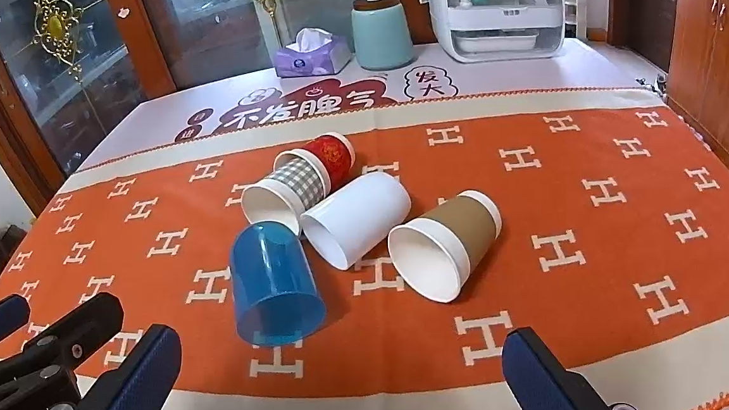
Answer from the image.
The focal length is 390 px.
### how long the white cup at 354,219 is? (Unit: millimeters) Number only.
102

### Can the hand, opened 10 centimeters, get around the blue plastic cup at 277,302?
yep

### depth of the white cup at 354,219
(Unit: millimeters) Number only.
338

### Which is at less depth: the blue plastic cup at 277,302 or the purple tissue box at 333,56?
blue plastic cup

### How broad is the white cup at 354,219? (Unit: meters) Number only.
0.060

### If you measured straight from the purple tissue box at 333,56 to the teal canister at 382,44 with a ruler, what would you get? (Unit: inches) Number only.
4.1

